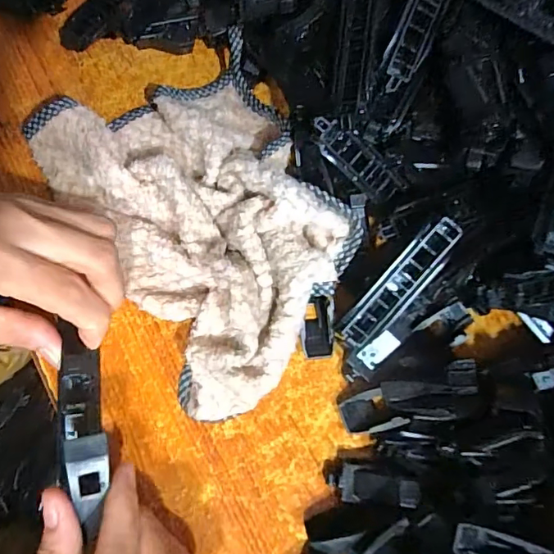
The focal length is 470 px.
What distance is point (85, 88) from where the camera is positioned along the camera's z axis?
0.259 m

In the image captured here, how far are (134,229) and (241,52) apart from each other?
0.125 meters

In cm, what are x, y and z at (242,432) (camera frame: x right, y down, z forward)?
(-1.9, 7.3, 24.2)

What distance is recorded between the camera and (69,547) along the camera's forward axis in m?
0.183

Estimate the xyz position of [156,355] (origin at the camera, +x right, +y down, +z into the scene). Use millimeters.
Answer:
(-62, 38, 239)

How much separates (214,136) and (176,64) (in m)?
0.071

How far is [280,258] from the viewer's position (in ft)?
0.762

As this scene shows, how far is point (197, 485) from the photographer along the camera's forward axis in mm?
231

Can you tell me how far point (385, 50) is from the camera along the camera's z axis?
225mm

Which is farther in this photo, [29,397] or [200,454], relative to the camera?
[29,397]

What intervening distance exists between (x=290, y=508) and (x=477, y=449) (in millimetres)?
86

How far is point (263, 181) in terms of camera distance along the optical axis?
0.236 m

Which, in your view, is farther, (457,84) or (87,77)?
(87,77)

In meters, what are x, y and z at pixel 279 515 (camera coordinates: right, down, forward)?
(-0.002, 0.108, 0.239)

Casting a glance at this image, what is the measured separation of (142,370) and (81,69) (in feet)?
0.593

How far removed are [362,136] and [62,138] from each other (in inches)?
6.03

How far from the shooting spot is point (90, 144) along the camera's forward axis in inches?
8.84

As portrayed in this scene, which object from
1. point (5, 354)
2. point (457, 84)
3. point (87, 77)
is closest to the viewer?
point (457, 84)

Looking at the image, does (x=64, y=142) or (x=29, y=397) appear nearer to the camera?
(x=64, y=142)

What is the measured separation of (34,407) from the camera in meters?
0.584

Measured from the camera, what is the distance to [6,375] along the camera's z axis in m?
0.565

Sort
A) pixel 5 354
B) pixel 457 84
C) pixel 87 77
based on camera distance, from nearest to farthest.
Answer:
1. pixel 457 84
2. pixel 87 77
3. pixel 5 354

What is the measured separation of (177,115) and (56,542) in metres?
0.203
